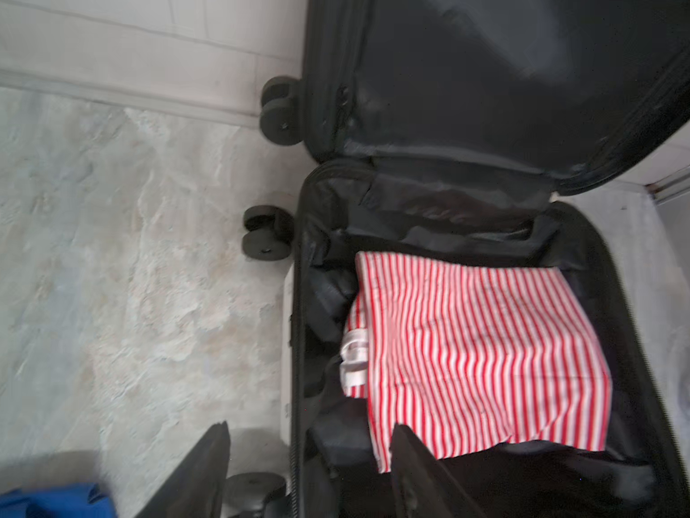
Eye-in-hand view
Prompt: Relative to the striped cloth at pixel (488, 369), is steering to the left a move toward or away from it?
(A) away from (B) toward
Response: (A) away from

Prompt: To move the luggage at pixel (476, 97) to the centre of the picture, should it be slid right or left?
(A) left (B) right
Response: (A) left

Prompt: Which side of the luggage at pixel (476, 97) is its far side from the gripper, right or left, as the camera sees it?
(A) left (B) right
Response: (B) right

